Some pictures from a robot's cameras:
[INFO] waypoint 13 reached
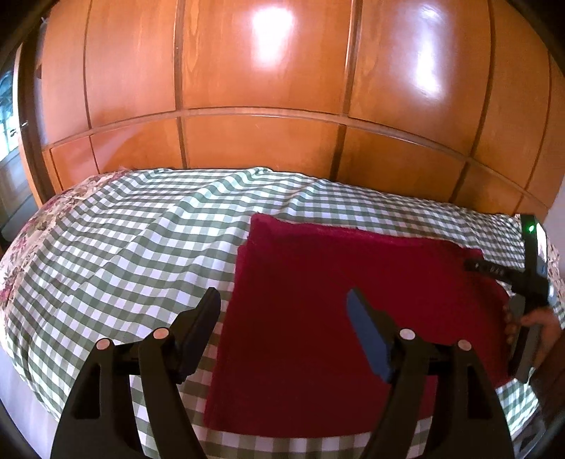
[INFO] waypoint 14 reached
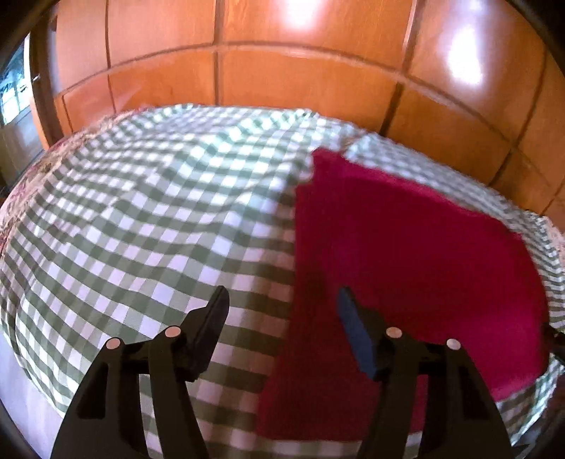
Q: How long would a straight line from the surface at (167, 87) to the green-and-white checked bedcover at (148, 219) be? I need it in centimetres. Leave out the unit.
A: 43.8
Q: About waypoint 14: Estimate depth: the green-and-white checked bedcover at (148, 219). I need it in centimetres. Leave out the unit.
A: 19.6
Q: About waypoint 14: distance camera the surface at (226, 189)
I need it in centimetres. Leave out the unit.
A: 22.9
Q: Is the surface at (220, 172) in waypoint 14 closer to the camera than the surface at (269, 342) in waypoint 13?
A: No
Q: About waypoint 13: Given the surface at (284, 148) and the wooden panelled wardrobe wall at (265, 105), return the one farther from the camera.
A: surface at (284, 148)
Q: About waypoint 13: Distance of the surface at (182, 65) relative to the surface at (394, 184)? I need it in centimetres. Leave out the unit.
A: 60.2
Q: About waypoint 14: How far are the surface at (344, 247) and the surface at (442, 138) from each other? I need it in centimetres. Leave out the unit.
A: 45.2
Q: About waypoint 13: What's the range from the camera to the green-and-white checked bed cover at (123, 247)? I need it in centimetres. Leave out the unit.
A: 28.1
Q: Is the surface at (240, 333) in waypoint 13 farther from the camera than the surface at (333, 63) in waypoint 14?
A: No
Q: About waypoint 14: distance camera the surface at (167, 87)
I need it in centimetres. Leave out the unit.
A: 40.0
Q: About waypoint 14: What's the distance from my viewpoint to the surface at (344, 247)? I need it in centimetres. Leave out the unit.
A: 16.3
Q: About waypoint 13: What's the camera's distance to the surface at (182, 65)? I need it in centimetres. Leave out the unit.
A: 35.0
